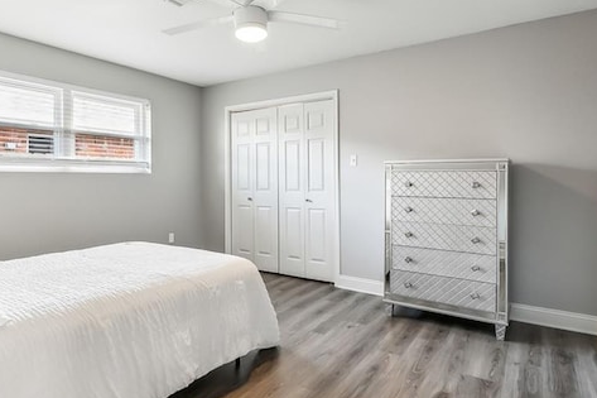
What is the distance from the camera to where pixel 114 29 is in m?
3.09

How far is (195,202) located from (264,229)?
3.57 feet

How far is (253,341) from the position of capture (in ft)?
7.84

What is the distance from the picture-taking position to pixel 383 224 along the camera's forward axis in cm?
384

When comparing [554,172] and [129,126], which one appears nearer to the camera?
[554,172]

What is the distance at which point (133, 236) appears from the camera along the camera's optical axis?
430 cm

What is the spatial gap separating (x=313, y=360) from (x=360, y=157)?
7.05ft

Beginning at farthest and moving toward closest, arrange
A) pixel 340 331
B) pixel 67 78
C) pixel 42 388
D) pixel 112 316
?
pixel 67 78 → pixel 340 331 → pixel 112 316 → pixel 42 388

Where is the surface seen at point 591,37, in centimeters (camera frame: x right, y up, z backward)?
(223, 124, -285)

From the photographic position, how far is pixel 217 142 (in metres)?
5.04

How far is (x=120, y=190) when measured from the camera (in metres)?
4.16

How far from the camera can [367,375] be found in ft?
7.67

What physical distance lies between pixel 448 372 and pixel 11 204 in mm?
3720

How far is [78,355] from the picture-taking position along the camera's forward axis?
1.54 meters

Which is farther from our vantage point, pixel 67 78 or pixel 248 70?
pixel 248 70

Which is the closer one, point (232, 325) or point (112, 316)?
point (112, 316)

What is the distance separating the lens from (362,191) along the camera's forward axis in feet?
13.0

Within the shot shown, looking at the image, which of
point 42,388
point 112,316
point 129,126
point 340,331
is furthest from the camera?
point 129,126

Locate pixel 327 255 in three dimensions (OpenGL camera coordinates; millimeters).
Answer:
(326, -636, -4327)

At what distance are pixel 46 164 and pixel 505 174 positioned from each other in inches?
159

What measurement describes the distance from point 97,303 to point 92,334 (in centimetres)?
14

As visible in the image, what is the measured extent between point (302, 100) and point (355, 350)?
277 cm

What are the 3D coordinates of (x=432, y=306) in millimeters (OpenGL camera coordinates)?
(1089, -867, -3156)
